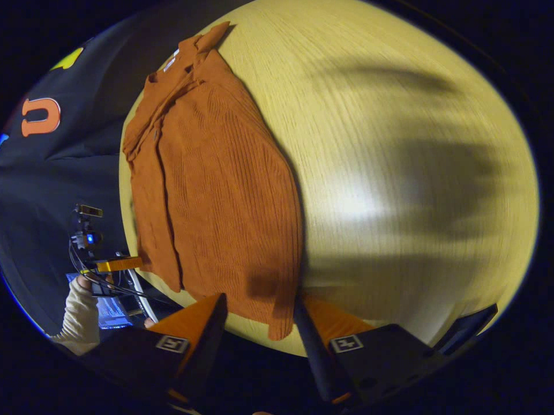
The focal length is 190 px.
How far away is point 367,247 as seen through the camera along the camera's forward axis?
10.7 centimetres

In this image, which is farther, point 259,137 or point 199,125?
point 199,125

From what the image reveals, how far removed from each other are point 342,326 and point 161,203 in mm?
288

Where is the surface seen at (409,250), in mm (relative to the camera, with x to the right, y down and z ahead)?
(83, 29, 91)

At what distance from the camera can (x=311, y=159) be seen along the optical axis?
0.411 feet

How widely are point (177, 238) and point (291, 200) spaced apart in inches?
7.64

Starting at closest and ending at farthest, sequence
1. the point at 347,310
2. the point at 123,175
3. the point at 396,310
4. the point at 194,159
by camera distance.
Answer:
the point at 396,310
the point at 347,310
the point at 194,159
the point at 123,175

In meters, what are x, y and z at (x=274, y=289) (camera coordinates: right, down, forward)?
(-0.001, 0.078, 0.141)

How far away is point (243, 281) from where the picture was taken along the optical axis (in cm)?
16.3

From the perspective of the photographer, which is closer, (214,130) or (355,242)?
(355,242)

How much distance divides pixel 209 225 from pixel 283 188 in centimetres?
9.8

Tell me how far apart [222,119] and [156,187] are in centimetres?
18.4

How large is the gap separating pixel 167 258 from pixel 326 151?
0.300 meters

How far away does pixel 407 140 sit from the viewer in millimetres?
86

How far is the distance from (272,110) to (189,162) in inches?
4.77

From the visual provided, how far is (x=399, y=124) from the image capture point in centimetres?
8.6

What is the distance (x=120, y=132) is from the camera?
615 mm

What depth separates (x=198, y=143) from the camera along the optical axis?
186 millimetres

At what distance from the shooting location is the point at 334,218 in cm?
11.9

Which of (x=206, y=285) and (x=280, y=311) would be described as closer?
(x=280, y=311)

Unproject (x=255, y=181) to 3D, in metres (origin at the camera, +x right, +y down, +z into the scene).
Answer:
(-0.017, -0.024, 0.146)

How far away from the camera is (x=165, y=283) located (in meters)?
0.317

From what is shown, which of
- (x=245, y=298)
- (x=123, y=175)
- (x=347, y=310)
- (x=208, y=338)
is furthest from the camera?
(x=123, y=175)
